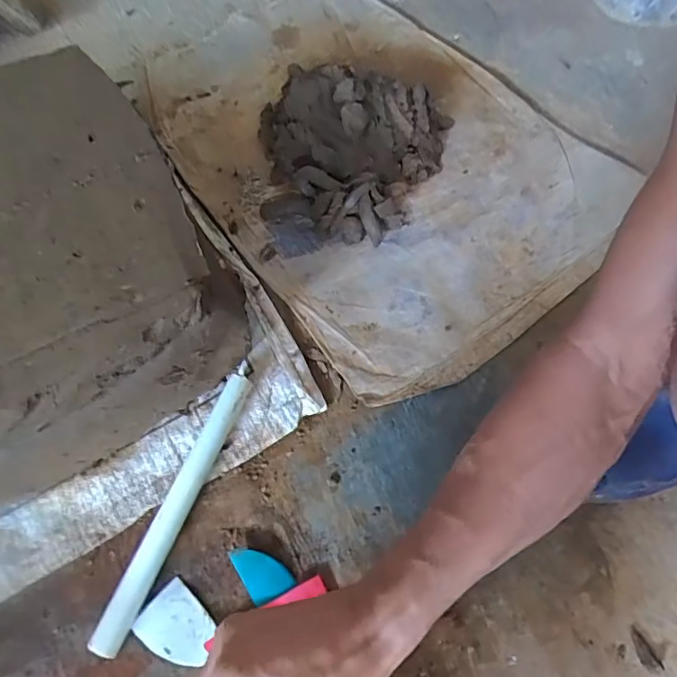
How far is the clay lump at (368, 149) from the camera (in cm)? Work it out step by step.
Edge pixels: (260, 123), (454, 123)
True size ≈ 24.8 cm
Apparent size = 454 - 260 = 194 px
Focal length ≈ 500 px
Depth = focal length * true size / apparent size = 500 * 24.8 / 194 = 63.9 cm
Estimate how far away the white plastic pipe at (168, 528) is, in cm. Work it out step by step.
Edge pixels: (245, 374), (97, 656)
True size ≈ 30.6 cm
Apparent size = sqrt((245 - 97)^2 + (656 - 374)^2) = 318 px
Depth = focal length * true size / apparent size = 500 * 30.6 / 318 = 48.1 cm
